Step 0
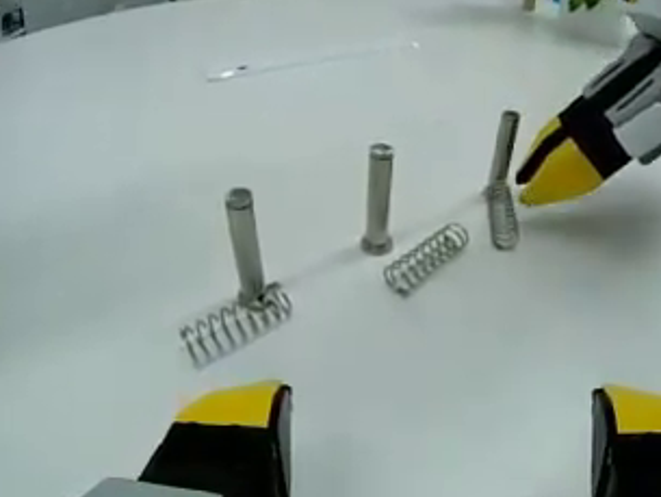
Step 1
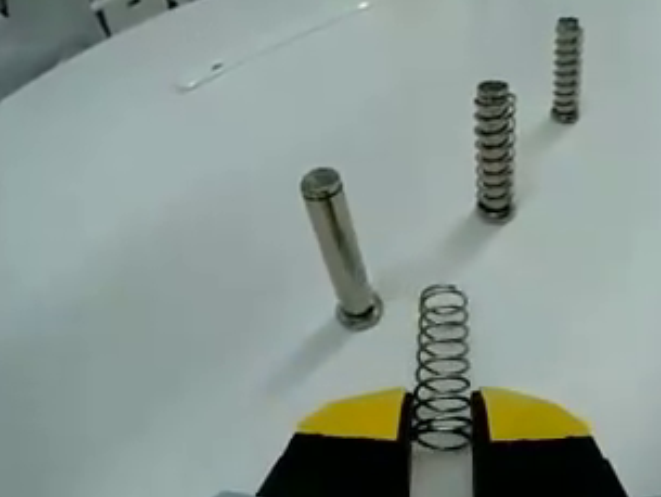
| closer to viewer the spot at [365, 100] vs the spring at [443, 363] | The spring at [443, 363]. |
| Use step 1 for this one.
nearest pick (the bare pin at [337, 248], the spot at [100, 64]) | The bare pin at [337, 248]. |
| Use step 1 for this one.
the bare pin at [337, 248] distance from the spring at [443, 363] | 0.05 m. |
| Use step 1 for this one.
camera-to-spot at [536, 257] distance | 0.16 m. |
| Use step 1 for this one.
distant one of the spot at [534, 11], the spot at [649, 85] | The spot at [534, 11]. |
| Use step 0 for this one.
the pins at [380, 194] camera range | 0.22 m. |
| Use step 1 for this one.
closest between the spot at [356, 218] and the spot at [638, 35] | The spot at [356, 218]. |
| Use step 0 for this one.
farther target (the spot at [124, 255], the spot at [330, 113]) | The spot at [330, 113]. |
